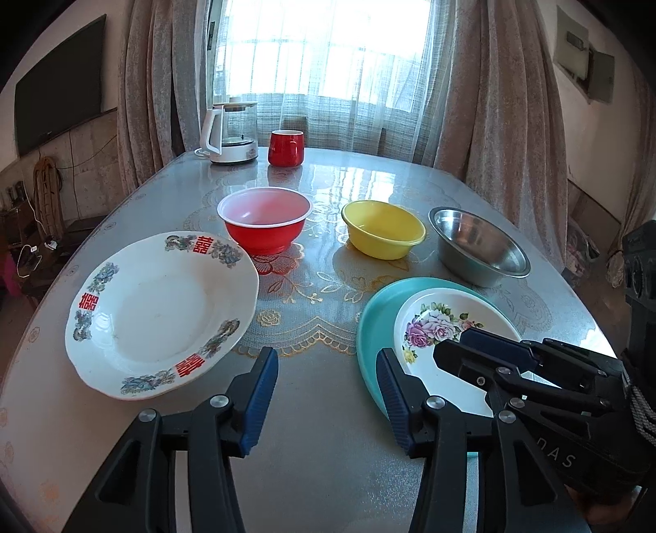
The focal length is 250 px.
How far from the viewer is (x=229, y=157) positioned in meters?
0.537

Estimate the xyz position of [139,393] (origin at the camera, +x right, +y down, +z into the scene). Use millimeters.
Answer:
(-122, 70, 120)

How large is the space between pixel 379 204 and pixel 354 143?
0.800 meters

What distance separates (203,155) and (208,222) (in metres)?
0.438

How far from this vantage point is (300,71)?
0.769 m

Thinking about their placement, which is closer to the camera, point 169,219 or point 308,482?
point 308,482

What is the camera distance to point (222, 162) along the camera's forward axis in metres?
0.542

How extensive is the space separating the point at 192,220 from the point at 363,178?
40.6 cm

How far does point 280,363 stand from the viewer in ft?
0.649

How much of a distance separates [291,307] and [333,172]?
0.448 meters

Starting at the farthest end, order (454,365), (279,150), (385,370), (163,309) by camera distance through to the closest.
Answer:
(279,150)
(163,309)
(454,365)
(385,370)

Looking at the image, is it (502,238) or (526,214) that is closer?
(502,238)

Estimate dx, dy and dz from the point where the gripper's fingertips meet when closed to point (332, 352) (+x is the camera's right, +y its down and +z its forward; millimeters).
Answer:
(6, 22, 82)

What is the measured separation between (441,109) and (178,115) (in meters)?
1.099

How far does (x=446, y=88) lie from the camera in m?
0.740

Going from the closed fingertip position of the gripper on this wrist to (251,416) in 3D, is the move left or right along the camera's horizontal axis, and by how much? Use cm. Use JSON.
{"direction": "left", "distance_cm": 2.5}

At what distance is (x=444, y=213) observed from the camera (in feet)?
1.160

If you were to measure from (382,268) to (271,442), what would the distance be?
0.235 m

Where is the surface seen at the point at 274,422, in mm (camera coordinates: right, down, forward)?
(-38, 99, 160)

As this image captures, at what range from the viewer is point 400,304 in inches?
10.17

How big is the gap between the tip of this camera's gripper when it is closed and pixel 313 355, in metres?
0.082

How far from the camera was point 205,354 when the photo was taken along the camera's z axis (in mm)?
157

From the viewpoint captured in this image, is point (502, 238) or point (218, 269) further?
point (502, 238)

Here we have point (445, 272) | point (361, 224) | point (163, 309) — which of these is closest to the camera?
point (163, 309)

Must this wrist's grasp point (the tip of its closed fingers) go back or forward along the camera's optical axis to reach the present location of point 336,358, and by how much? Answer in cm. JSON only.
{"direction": "forward", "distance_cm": 7.8}

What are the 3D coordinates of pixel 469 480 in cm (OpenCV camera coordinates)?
(11.3, 15.3, 12.9)

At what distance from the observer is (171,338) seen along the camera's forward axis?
187mm
